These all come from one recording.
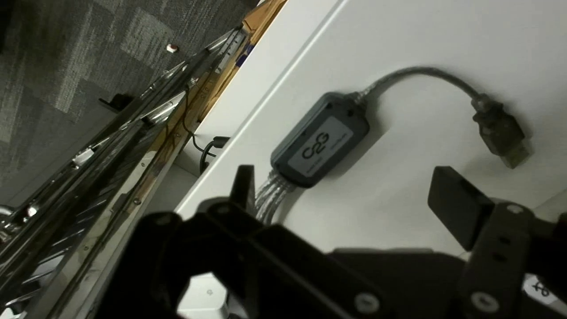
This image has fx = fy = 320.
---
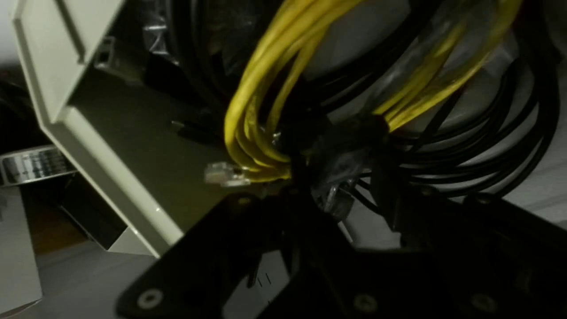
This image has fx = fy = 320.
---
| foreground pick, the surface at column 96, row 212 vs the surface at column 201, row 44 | The surface at column 201, row 44. |
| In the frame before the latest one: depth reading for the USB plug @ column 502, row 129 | 17.2 cm. |
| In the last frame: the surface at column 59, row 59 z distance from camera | 13.5 cm. |
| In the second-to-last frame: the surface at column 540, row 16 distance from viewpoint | 14.9 cm. |
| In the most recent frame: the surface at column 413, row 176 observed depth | 32.7 cm. |
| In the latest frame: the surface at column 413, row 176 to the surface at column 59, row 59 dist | 30.0 cm. |
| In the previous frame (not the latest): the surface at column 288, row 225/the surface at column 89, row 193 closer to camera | The surface at column 288, row 225. |
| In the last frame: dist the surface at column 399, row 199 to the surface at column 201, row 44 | 9.8 cm. |
